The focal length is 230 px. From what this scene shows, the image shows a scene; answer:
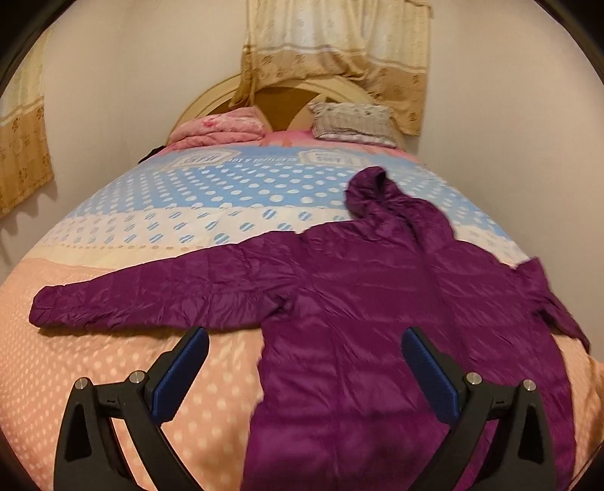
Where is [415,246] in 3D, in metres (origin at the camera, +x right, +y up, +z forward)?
(0.192, 0.022, 0.367)

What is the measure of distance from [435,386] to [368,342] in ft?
0.49

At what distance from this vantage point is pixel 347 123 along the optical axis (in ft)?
4.21

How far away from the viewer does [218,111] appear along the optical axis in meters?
1.39

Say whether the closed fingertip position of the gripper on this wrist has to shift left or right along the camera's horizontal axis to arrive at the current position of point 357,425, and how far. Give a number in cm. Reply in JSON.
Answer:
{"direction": "right", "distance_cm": 4.3}

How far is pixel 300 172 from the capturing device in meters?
0.69

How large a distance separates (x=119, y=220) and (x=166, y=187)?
0.20m

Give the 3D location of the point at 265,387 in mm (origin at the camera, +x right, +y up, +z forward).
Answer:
(-33, -110, 175)

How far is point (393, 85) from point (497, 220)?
128.6 centimetres

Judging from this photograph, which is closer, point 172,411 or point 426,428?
point 172,411

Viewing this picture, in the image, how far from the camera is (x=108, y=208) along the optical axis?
50.1 centimetres

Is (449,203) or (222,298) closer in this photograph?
(222,298)

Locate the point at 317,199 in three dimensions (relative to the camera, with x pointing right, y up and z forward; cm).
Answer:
(3.3, 13.8, 52.9)

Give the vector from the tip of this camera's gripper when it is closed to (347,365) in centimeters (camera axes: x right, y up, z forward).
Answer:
(4.0, -6.1, 6.1)

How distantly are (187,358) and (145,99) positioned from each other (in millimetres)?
2252

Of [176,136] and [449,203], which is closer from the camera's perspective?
[449,203]

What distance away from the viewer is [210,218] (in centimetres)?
44.2

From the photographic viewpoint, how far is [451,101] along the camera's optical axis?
50.24 inches

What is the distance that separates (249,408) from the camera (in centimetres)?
17.0

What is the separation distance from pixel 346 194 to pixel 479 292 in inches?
13.56

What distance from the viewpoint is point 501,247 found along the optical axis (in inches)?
16.78

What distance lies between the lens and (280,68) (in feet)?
3.89

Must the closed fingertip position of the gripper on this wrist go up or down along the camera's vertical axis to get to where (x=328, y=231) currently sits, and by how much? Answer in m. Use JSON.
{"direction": "up", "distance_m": 0.079}

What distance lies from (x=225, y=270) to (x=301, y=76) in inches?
62.09

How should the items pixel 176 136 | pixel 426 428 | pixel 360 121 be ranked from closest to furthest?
pixel 426 428
pixel 176 136
pixel 360 121

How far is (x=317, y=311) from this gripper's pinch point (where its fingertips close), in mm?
117

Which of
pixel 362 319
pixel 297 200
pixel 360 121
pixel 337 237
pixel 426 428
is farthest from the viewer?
pixel 360 121
